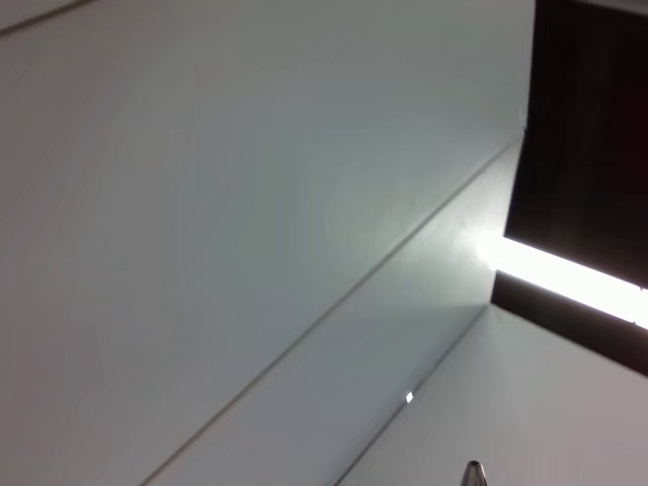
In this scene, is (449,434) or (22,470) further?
(449,434)

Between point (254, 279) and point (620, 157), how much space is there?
2.416 m

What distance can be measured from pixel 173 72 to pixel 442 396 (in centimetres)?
82.8

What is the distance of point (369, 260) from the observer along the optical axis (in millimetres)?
754

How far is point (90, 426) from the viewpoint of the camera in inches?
19.43

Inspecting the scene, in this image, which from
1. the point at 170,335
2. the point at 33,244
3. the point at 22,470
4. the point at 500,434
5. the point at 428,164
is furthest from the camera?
the point at 500,434

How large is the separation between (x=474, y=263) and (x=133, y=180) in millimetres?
752

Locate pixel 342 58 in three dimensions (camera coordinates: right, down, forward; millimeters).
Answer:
(23, -171, 562)

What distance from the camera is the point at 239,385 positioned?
63.8 centimetres

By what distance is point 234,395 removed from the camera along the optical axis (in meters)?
0.638

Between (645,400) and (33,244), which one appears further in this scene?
(645,400)

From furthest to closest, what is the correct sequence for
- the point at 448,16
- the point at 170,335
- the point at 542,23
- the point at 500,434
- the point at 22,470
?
the point at 542,23 → the point at 500,434 → the point at 448,16 → the point at 170,335 → the point at 22,470

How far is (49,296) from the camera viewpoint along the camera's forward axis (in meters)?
0.418

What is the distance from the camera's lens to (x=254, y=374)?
653 millimetres

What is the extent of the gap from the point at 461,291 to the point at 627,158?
1.854 meters

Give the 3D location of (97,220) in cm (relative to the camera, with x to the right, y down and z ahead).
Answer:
(-15.0, -1.8, 42.4)

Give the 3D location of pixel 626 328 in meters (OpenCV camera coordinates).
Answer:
(1.421, 0.382, 2.865)

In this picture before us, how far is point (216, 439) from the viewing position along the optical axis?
0.645m

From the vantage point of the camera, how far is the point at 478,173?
0.916 m

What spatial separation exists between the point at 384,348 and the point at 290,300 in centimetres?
30.1

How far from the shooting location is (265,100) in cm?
50.5

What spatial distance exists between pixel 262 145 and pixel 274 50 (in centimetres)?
7.8
